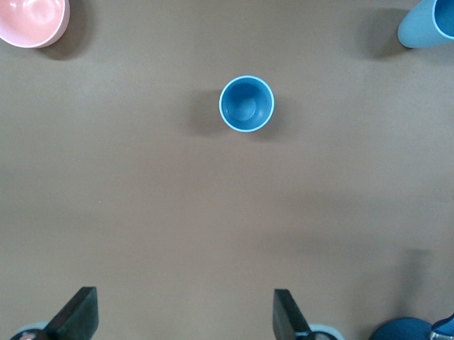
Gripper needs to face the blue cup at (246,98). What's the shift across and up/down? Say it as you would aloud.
Right: eighty-two millimetres; up: one hundred seventy-two millimetres.

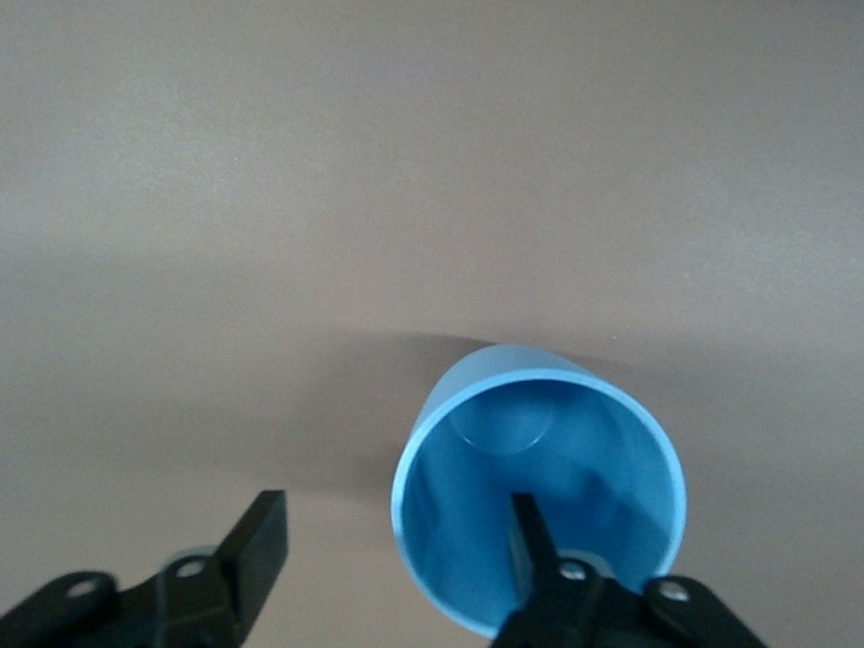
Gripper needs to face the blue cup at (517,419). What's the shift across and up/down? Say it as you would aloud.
Right: fifty millimetres; up: seven millimetres.

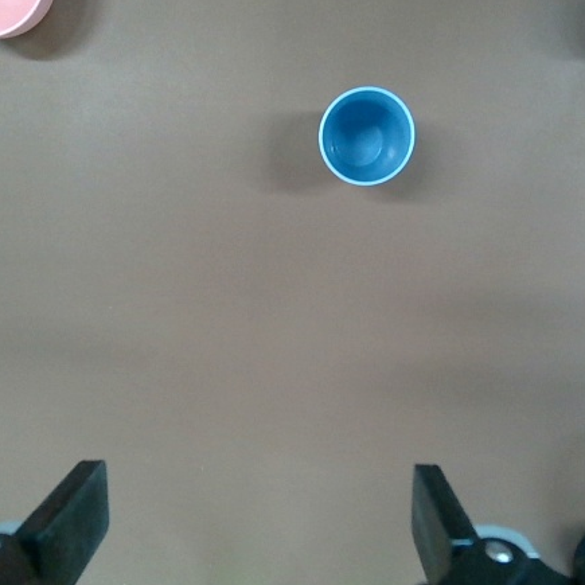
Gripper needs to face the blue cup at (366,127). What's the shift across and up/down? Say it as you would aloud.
Right: eighty-two millimetres; up: one hundred seventy-eight millimetres.

